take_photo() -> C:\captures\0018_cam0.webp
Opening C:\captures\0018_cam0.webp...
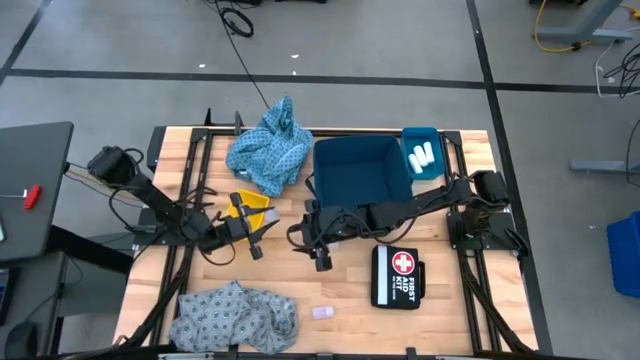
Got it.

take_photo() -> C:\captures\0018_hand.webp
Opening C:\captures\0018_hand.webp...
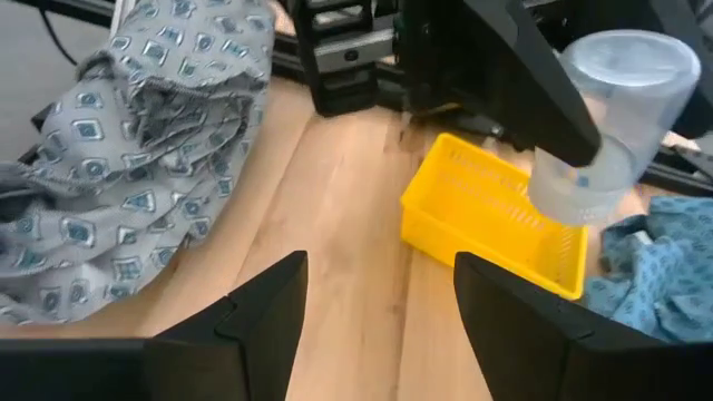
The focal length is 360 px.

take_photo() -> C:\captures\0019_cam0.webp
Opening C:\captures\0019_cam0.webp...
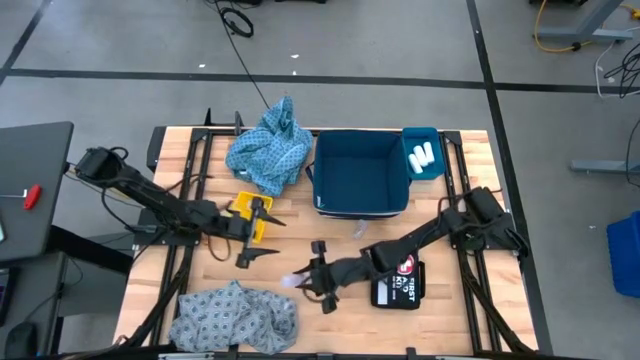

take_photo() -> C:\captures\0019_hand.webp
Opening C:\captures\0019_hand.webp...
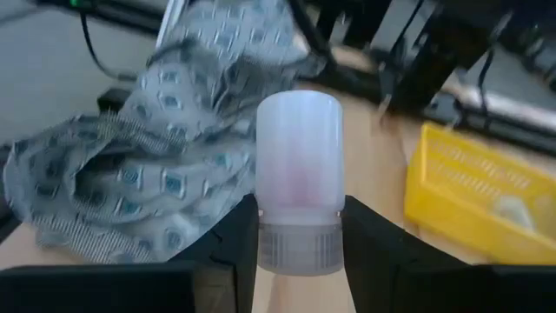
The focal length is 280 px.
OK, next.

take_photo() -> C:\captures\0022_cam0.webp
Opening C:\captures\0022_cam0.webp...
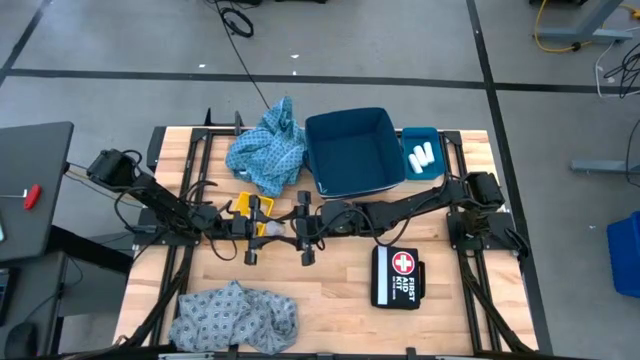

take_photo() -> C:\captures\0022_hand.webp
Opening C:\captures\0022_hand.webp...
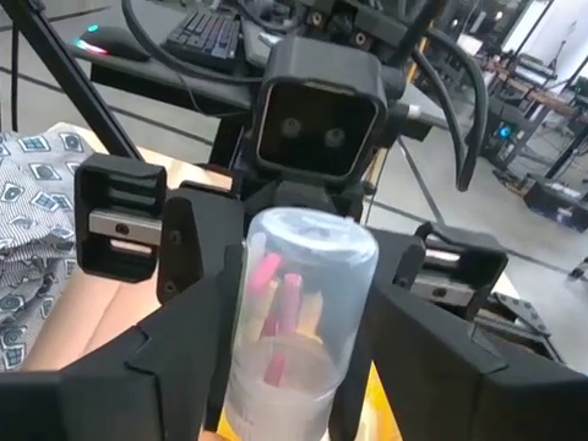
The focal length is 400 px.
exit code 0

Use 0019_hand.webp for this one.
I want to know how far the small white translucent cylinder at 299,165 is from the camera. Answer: Approx. 3.7 inches.
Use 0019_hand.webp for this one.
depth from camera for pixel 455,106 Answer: Approx. 17.4 inches.
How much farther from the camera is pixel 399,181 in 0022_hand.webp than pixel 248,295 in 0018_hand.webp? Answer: 125.5 inches.
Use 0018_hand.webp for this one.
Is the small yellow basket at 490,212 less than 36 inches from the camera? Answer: Yes.
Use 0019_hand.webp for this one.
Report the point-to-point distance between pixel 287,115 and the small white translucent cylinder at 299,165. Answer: Approx. 0.7 inches.
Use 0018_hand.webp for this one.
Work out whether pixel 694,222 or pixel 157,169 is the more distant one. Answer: Pixel 694,222.
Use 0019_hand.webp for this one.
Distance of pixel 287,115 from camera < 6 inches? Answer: Yes.
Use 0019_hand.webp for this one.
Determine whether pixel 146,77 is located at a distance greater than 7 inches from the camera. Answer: Yes.
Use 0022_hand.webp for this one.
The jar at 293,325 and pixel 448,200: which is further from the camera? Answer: Pixel 448,200.
